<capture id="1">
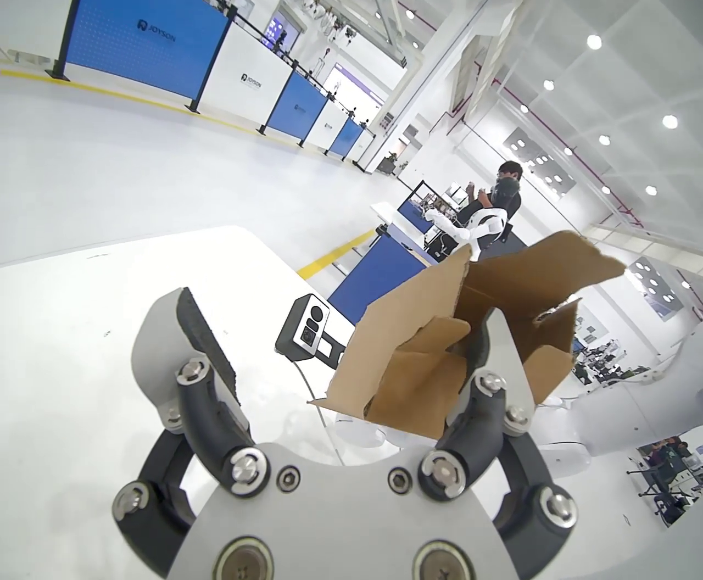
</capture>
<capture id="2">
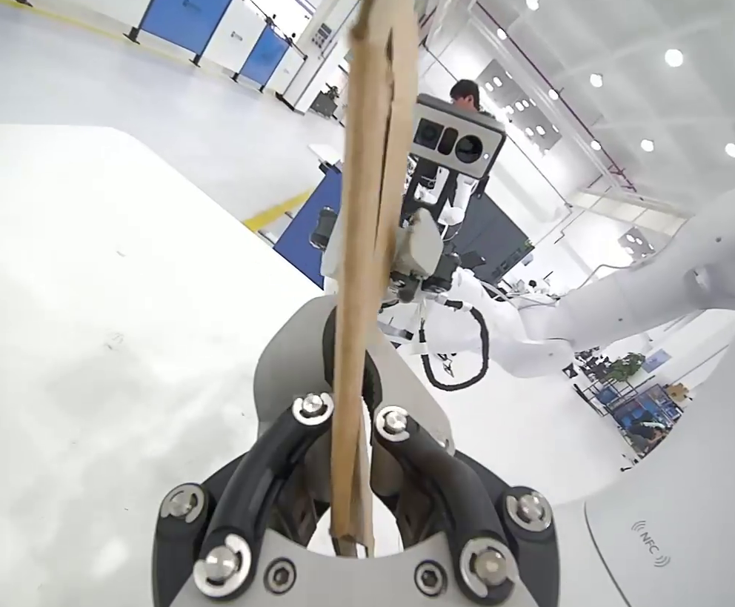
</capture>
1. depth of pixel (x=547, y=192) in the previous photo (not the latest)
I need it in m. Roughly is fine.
About 6.0 metres.
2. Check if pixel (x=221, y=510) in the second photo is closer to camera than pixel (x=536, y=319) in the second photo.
Yes
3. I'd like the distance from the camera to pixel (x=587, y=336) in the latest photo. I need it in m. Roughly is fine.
I'd say 0.4 metres.
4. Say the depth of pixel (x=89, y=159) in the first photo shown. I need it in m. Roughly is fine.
That's 1.5 metres.
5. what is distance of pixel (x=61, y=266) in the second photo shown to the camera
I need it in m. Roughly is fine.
I'd say 0.3 metres.
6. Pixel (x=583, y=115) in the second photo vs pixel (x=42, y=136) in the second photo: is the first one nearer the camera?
No
